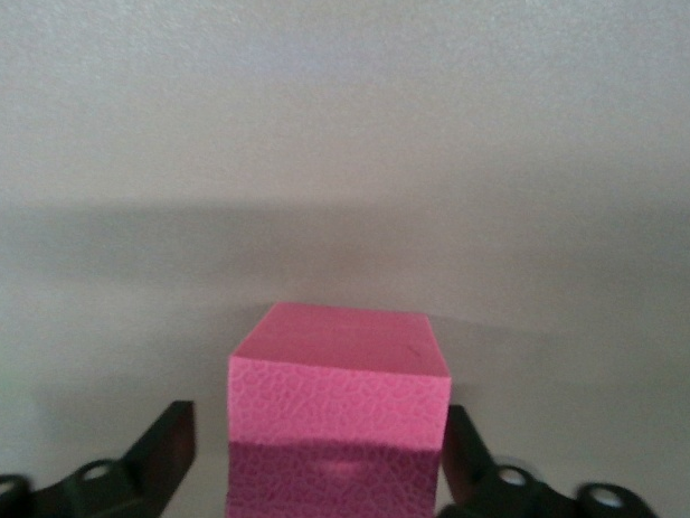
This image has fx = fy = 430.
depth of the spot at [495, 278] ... 0.16 metres
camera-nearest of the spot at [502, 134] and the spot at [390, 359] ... the spot at [390, 359]
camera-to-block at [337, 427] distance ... 0.12 metres
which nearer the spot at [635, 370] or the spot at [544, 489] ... the spot at [544, 489]
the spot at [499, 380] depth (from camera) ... 0.17 metres
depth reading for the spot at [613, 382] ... 0.17 metres
